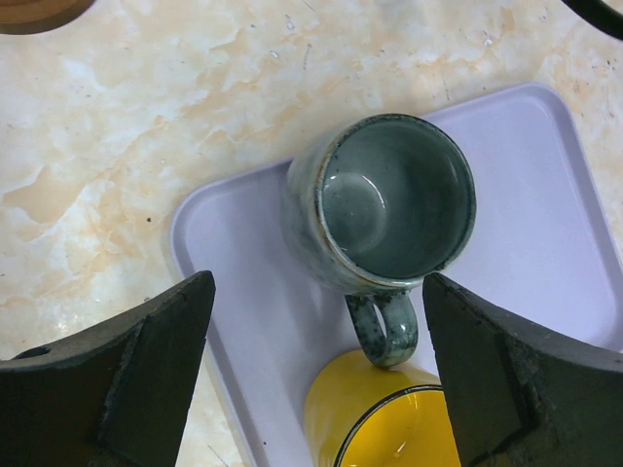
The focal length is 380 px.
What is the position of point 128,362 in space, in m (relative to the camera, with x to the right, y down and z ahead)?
(-0.042, 0.029, 0.085)

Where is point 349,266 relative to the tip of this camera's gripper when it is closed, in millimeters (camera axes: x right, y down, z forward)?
(13, -5, 14)

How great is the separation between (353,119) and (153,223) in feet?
0.488

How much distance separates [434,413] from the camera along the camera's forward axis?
0.230 metres

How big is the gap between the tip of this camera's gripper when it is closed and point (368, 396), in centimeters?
6.7

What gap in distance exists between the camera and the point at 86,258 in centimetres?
22.1

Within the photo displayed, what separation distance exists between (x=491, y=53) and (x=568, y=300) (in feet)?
0.656

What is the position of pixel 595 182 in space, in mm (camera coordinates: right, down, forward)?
(219, -41, 295)

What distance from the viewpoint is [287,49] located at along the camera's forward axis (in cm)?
25.5

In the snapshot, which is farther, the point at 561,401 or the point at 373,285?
the point at 373,285

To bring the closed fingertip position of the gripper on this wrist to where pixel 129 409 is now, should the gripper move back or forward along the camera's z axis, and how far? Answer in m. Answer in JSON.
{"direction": "back", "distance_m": 0.064}

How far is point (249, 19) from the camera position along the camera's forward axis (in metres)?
0.250

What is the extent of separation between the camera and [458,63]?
0.931 feet

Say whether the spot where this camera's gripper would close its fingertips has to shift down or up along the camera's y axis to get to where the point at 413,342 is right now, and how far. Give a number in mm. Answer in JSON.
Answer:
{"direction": "down", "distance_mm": 33}

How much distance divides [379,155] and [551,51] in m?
0.196

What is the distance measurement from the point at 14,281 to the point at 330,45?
245 mm

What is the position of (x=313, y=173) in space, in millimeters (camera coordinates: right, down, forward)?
(-1, -26, 166)

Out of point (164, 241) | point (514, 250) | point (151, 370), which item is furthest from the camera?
point (514, 250)

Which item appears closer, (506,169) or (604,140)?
(506,169)

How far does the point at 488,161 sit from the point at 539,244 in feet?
0.251

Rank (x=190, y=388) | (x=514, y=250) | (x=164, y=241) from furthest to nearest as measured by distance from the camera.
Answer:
(x=514, y=250) → (x=164, y=241) → (x=190, y=388)

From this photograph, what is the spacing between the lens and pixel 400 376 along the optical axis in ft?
0.616

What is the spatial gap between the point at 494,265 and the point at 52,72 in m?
0.316

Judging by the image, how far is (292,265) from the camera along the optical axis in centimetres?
24.6

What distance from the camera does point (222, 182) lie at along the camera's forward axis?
0.758ft

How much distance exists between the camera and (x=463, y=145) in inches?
10.96

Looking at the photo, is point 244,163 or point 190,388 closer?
point 190,388
